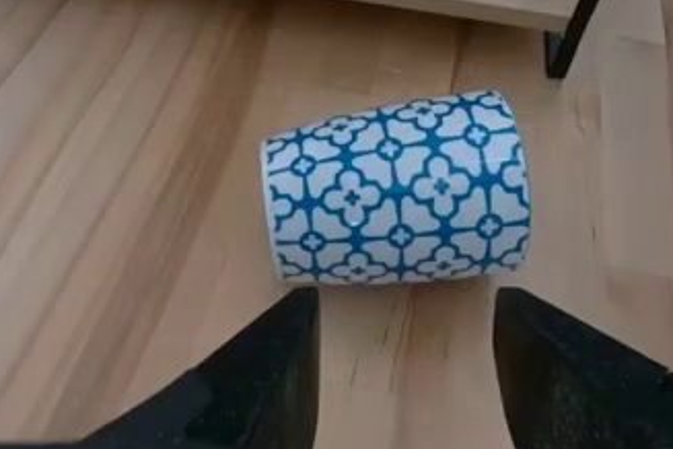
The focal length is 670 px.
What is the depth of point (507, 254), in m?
0.28
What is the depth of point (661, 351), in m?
0.31
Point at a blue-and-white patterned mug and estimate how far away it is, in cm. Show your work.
Pixel: (396, 182)
Endpoints: (266, 213), (528, 176)
Span in the image = √((528 - 266)² + (213 - 176)²) = 265 px
Real span ≈ 10.6 cm
Distance = focal length × real span / span in the image = 670 × 10.6 / 265 = 26.8 cm
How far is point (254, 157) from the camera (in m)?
0.37
